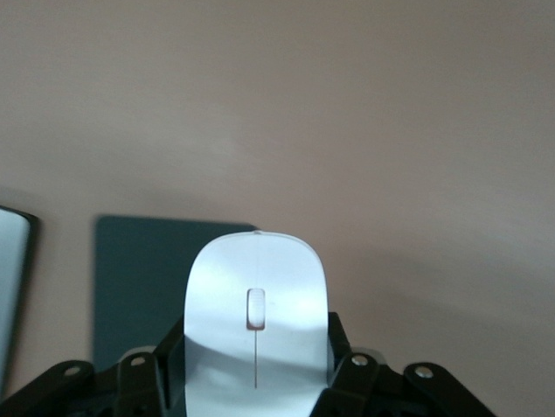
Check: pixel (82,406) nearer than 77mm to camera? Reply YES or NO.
NO

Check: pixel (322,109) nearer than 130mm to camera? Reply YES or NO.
NO

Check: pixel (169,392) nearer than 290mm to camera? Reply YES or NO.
YES

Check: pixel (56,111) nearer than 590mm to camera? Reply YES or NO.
YES

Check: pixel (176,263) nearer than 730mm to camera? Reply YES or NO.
YES

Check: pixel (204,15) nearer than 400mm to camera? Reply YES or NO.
YES

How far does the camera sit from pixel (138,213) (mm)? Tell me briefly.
The depth is 313mm.

